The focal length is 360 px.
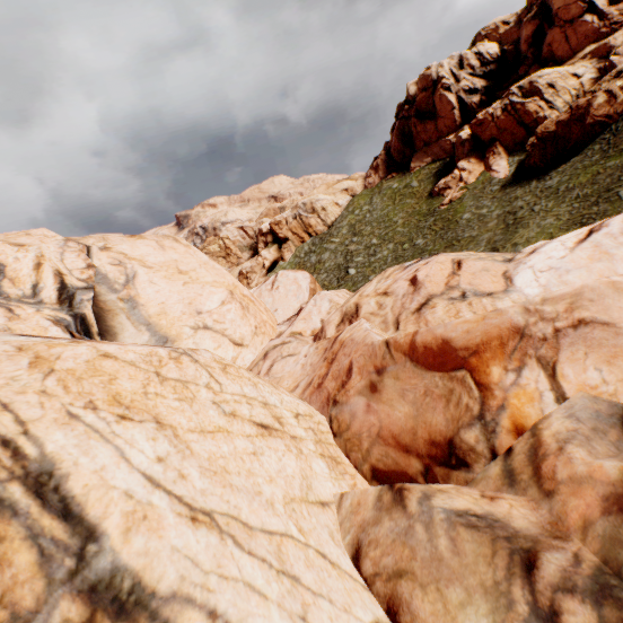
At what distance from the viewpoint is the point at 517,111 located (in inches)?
1439

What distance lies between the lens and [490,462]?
6.55m

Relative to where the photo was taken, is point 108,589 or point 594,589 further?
point 594,589

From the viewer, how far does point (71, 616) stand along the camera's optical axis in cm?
292

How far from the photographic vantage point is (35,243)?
36.5ft

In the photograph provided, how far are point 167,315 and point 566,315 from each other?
12.5 meters

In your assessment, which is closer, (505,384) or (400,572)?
(400,572)

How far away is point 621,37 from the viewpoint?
33.7 meters

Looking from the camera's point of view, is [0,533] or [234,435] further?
[234,435]

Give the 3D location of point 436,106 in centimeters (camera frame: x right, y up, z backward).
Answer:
(1666, 2759, -4778)

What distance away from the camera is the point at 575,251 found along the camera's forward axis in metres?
10.2

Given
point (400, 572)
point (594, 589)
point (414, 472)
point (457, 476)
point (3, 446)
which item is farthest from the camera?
point (414, 472)

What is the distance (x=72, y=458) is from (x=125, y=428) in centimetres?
103

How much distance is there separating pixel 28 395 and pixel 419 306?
985cm

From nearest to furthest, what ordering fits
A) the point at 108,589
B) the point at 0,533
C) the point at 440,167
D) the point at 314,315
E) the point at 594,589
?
the point at 0,533
the point at 108,589
the point at 594,589
the point at 314,315
the point at 440,167

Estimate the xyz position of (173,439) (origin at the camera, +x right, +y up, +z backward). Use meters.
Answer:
(-2.18, -1.99, -5.69)

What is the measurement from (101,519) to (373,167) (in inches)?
2358

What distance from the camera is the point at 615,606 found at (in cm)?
412

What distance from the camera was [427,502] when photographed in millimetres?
5656

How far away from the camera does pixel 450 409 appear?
276 inches

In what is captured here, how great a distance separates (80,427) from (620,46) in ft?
162

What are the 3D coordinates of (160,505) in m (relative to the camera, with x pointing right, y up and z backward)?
(-1.83, -2.32, -4.41)

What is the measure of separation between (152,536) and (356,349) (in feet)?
22.2
